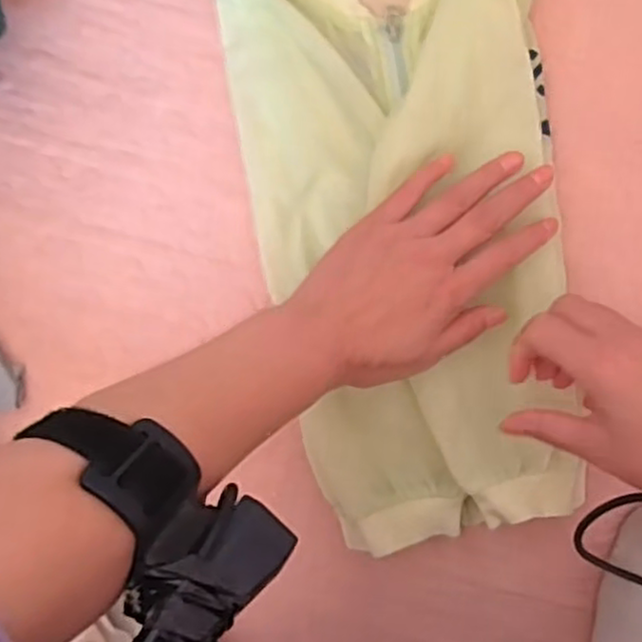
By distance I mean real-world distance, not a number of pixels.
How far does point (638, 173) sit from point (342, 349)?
0.226 m

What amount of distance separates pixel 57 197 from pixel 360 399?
238 mm

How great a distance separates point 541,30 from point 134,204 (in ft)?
0.937

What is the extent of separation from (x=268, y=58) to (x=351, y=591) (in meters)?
0.350

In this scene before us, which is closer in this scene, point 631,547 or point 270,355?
point 270,355

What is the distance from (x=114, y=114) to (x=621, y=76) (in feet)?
1.072

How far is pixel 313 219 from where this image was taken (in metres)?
0.447

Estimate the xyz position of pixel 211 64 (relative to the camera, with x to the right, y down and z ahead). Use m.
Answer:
(-0.069, -0.168, 0.469)

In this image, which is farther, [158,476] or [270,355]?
[270,355]

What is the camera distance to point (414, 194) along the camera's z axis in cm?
40.1

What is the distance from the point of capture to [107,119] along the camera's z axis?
18.81 inches

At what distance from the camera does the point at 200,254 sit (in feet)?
1.573

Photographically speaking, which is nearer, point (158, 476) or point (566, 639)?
point (158, 476)

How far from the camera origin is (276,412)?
334 mm

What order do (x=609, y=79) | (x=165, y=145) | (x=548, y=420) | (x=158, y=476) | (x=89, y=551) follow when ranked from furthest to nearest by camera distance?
1. (x=165, y=145)
2. (x=609, y=79)
3. (x=548, y=420)
4. (x=158, y=476)
5. (x=89, y=551)

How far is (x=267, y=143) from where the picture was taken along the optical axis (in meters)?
0.445

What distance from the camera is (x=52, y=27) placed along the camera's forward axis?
0.484 m

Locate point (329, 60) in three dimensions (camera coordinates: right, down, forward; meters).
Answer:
(0.007, -0.161, 0.435)

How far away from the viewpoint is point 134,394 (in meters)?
0.295

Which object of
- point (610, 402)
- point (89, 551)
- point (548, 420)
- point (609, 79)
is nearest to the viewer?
point (89, 551)

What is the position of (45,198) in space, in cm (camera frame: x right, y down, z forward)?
(-17.6, -8.0, 48.7)

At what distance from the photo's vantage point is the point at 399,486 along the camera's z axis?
1.420 feet

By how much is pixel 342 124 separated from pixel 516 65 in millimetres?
111
